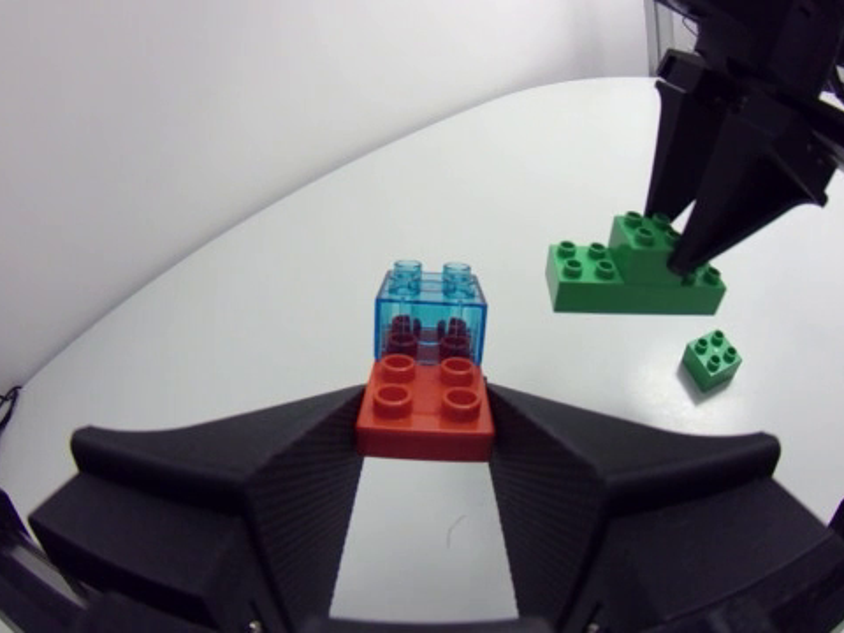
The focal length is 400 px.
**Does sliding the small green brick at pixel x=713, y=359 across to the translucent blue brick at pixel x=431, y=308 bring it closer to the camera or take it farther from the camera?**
closer

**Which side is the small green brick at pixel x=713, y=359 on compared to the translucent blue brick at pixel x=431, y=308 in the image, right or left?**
right

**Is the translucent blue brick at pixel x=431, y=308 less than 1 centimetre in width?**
no

